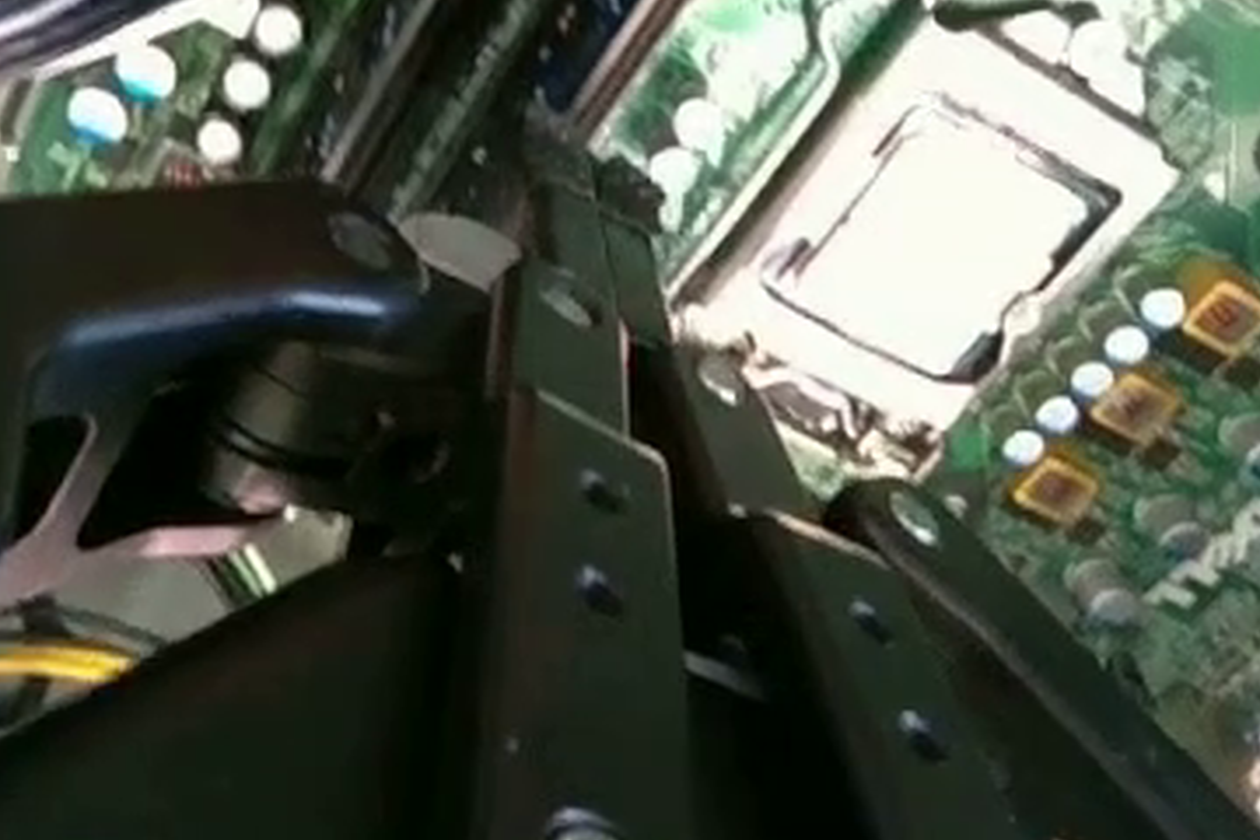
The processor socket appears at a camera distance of 7.4in.
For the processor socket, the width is 2.1in.
